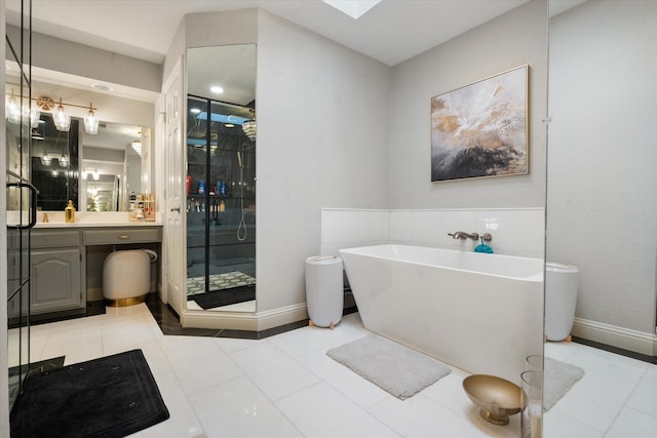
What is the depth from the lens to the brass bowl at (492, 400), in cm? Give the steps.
Edges: (464, 390), (521, 390)
Physical span across the view ≈ 28.6 cm
Span in pixels = 521 - 464 = 57 px
Focal length ≈ 300 px
Depth = focal length * physical span / span in pixels = 300 * 28.6 / 57 = 150.5 cm
